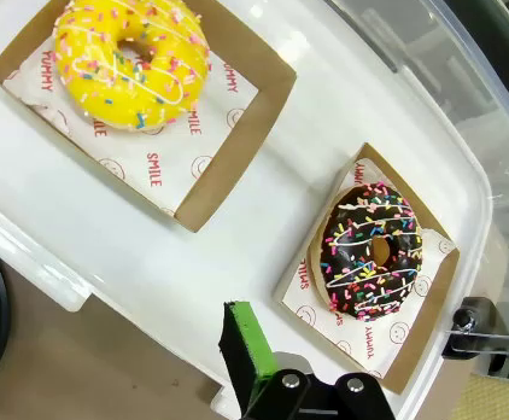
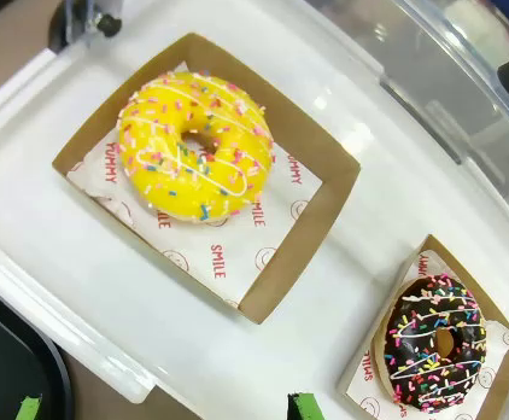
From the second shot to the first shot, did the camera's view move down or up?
down
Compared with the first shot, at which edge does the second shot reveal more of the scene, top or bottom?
top
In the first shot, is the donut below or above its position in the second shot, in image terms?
above
